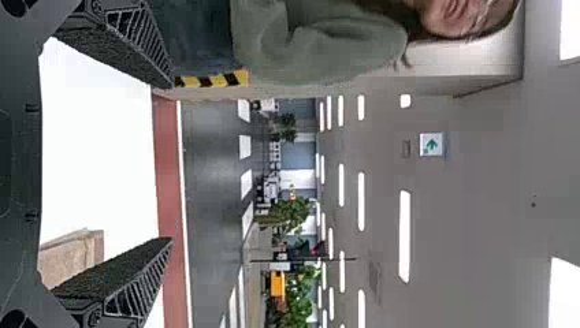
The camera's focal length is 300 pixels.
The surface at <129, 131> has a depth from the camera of 0.5 metres.
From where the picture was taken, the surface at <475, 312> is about 2.6 metres away.
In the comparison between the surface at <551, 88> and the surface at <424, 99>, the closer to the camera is the surface at <551, 88>.
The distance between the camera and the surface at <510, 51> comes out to 2.0 metres.
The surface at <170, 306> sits 2.8 metres from the camera.
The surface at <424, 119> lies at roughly 3.5 metres from the camera.
